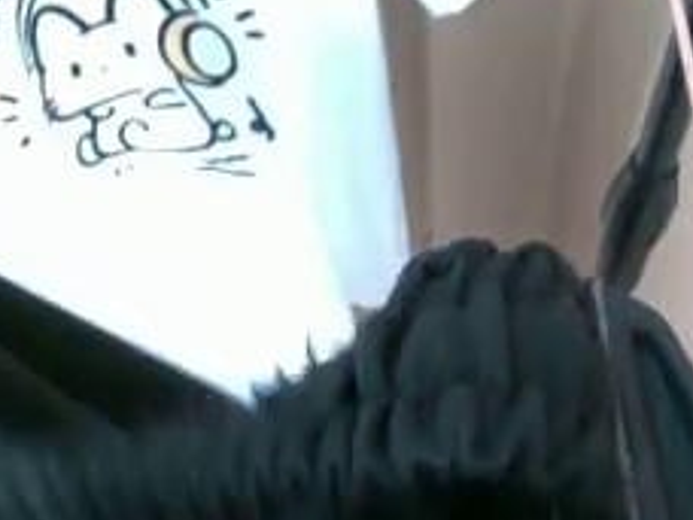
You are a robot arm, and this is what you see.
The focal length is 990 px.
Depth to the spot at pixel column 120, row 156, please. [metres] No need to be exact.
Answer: About 0.73 metres.
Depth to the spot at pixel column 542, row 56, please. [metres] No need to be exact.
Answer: About 0.82 metres.
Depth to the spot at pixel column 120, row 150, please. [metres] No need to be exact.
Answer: About 0.72 metres.
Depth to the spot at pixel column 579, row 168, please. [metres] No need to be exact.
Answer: About 0.88 metres.
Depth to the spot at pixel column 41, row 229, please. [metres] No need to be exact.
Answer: About 0.67 metres.
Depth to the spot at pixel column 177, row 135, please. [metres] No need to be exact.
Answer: About 0.71 metres.
